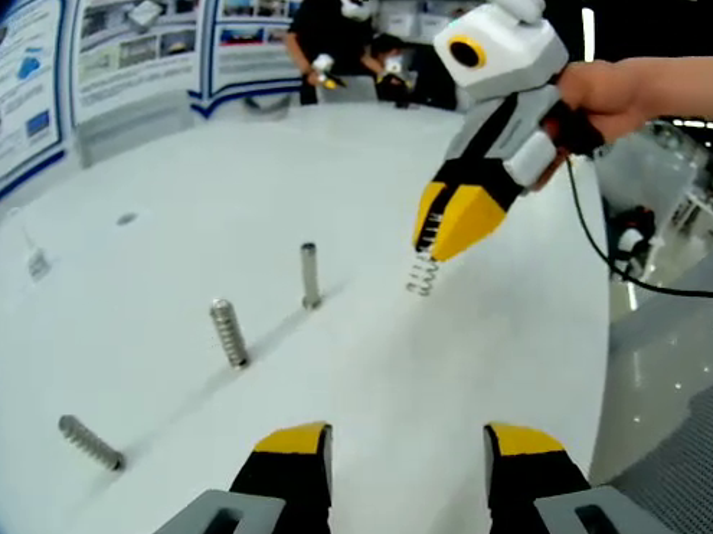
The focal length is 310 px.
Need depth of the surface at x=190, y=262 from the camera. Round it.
0.29 m

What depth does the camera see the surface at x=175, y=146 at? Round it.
0.68 m

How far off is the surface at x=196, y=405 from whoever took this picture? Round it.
0.17 m

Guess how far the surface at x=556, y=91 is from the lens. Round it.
0.13 m

